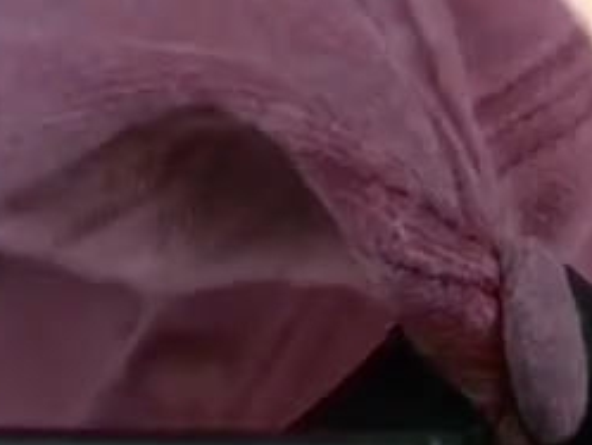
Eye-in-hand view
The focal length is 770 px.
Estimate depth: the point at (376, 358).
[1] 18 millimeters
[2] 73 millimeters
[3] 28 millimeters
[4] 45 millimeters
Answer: 2
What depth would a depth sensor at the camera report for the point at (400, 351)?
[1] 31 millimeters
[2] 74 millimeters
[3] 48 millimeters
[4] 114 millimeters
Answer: 2
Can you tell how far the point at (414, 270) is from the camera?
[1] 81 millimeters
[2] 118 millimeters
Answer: 1
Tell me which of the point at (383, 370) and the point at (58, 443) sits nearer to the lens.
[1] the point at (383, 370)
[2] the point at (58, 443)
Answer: 2
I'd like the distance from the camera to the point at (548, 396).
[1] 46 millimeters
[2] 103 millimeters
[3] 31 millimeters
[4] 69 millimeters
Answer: 4
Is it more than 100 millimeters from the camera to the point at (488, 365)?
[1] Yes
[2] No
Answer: 2
